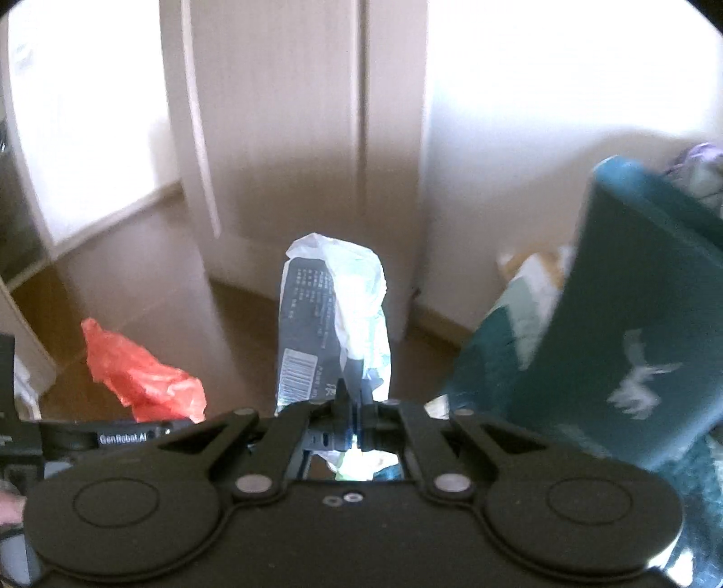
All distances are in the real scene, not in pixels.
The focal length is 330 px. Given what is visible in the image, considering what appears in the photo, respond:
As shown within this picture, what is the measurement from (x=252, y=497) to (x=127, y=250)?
1.729 meters

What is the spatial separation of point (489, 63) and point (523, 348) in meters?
0.530

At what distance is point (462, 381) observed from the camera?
40.8 centimetres

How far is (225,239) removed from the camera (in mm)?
1009

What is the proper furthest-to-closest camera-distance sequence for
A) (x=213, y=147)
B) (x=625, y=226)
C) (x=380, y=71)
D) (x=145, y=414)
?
(x=213, y=147) > (x=380, y=71) > (x=145, y=414) > (x=625, y=226)

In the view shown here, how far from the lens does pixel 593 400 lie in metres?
0.235

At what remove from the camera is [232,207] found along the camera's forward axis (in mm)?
910

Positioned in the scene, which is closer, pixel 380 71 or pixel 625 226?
pixel 625 226

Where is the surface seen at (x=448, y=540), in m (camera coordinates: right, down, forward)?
(0.015, 0.036, 0.042)

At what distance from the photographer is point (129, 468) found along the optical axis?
53mm

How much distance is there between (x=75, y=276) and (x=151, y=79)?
4.052ft

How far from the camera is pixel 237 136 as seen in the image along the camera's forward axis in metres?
0.748

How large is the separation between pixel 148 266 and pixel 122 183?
862mm

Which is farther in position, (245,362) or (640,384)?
(245,362)

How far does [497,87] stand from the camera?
505 millimetres

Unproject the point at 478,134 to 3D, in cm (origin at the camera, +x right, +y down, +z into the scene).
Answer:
(25.3, -35.2, 59.1)

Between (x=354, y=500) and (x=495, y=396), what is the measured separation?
38.6 centimetres

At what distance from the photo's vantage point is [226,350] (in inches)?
36.78

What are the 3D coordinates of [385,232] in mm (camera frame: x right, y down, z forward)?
(70, -169, 753)

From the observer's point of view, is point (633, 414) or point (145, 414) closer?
point (633, 414)

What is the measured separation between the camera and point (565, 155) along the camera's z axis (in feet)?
1.626

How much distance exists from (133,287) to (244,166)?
749 millimetres

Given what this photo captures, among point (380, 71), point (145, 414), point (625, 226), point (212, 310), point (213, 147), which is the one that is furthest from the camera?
point (212, 310)
